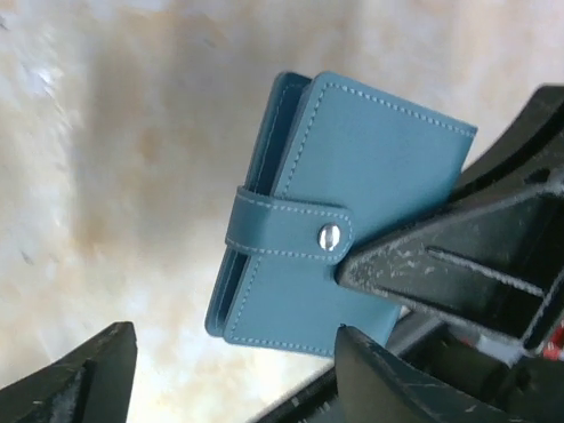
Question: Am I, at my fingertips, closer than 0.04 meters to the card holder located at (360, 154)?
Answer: no

